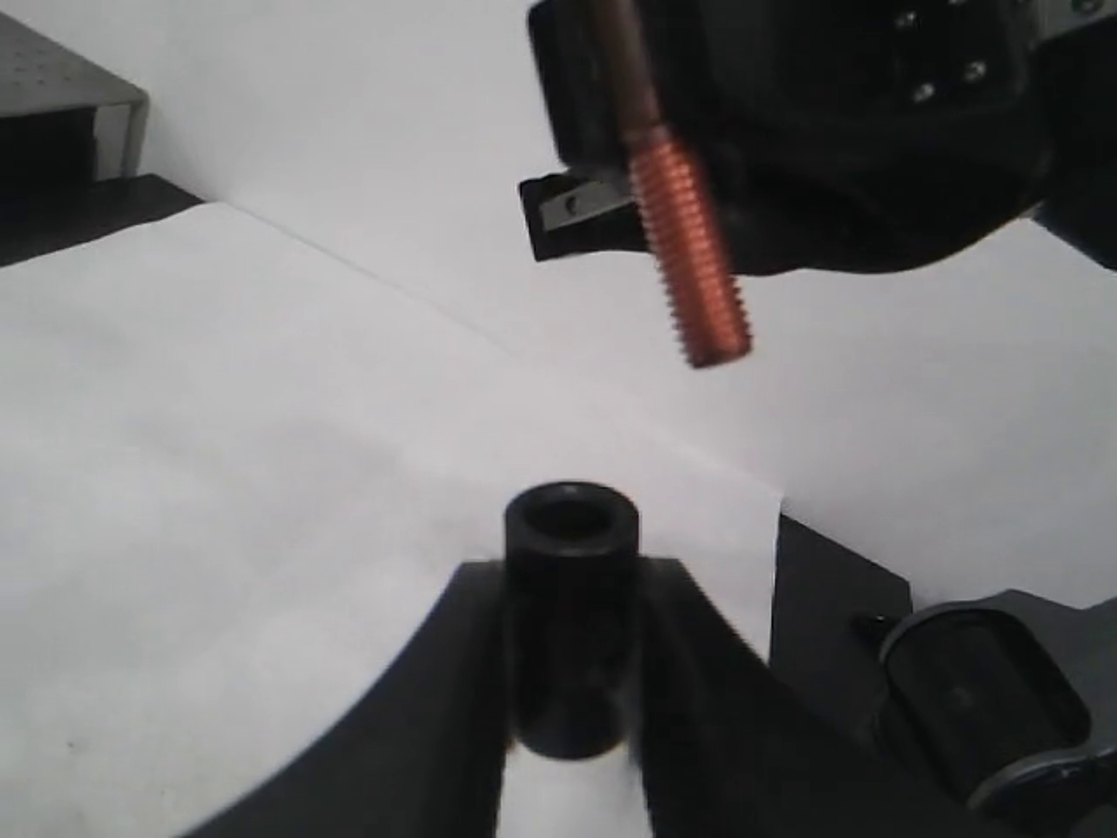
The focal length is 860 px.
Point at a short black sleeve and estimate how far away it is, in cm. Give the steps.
Position in the image: (573, 615)
Endpoints: (573, 482), (573, 760)
Size in pixels = 760 − 482 = 278 px
Actual size ≈ 3.4 cm
Depth = focal length × actual size ÷ size in pixels = 860 × 3.4 ÷ 278 = 10.5 cm
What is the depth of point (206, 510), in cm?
49.3
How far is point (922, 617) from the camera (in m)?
0.44
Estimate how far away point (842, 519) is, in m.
0.72
